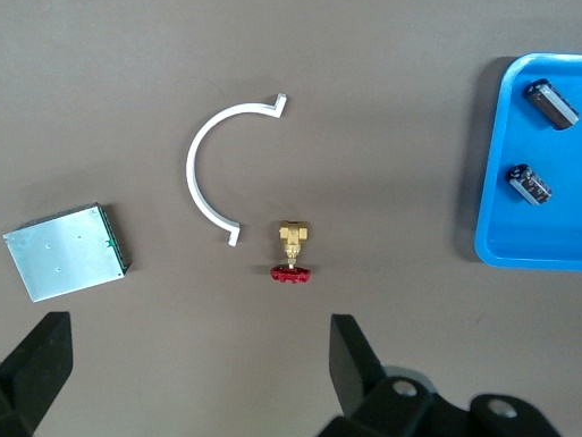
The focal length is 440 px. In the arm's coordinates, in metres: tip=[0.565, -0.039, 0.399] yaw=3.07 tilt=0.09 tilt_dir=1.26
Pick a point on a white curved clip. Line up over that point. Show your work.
White curved clip: at (273, 110)
Spot straight below the gripper: (226, 165)
Error right in the image ≈ 0.057 m
Error up in the image ≈ 0.069 m
Image right, in the arm's axes = (cos(yaw), sin(yaw)) = (cos(3.07), sin(3.07)) = (-0.997, 0.072)
Image up, in the arm's axes = (-sin(yaw), cos(yaw)) = (-0.072, -0.997)
Move = error right × image right + error up × image up = 0.057 × (-0.997, 0.072) + 0.069 × (-0.072, -0.997) = (-0.062, -0.065) m
New position = tip + move = (0.565, -0.039) + (-0.062, -0.065) = (0.503, -0.104) m
Length of the move = √((-0.062)² + (-0.065)²) = 0.090 m
Lined up before the move (within 0.02 m)? 0.090 ≥ 0.02, so no
